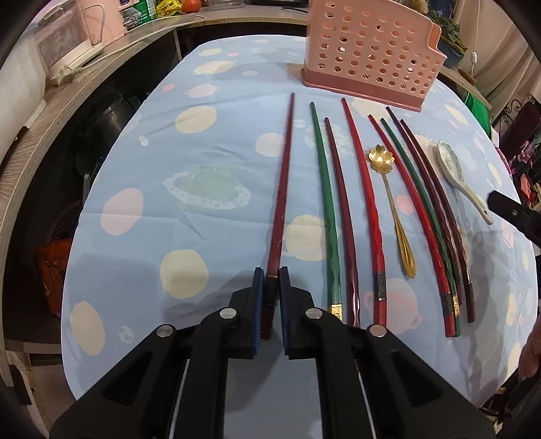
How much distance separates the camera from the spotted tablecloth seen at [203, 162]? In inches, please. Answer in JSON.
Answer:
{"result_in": 6.4}
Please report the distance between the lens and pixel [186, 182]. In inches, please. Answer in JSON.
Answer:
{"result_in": 6.1}
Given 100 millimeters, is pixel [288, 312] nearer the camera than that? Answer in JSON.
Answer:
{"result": true}
